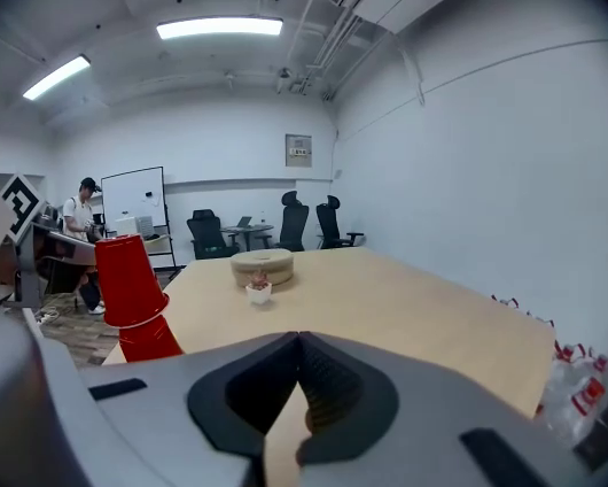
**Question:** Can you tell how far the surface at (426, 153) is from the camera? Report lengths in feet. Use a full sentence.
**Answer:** The estimated depth of the surface at (426, 153) from the camera is 4.2 feet.

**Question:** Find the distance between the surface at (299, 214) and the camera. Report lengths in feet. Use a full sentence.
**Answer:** The surface at (299, 214) sits 6.6 feet from the camera.

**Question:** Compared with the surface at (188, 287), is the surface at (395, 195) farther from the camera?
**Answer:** yes

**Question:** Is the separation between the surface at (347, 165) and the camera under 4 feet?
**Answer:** no

